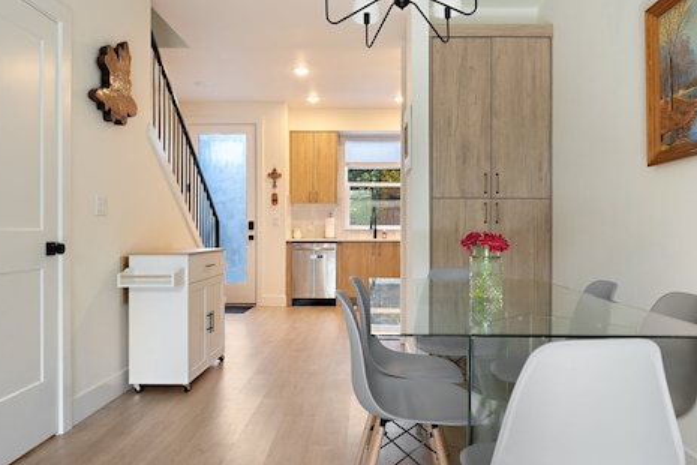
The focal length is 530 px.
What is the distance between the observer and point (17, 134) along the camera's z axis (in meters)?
2.35

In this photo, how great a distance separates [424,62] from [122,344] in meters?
2.77

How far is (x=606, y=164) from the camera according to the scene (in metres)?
2.90

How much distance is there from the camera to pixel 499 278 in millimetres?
2186

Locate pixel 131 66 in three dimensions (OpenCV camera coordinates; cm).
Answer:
(-138, -106, 337)

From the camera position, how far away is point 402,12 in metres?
3.99

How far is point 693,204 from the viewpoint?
213 centimetres

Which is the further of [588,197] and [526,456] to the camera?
[588,197]

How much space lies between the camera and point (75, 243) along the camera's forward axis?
2.79 m

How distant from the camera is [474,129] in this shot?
3.76 m

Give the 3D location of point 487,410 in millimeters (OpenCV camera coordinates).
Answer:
(441, 560, 1664)

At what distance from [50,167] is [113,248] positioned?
0.73m

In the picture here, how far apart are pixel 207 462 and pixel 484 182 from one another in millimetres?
2533

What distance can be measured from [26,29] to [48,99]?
1.06 ft

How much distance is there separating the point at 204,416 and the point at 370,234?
4822 millimetres

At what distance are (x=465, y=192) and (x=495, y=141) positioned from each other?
0.43 meters

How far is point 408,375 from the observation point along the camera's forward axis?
2177mm

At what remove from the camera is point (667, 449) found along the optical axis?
3.60ft

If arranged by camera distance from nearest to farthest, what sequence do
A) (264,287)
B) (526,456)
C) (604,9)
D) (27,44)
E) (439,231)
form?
(526,456) < (27,44) < (604,9) < (439,231) < (264,287)

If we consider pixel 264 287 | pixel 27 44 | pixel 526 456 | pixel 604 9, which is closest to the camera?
pixel 526 456

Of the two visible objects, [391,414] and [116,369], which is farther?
[116,369]

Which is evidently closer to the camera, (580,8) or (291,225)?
(580,8)

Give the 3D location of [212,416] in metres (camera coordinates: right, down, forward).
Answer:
(-0.75, 1.01, 2.94)
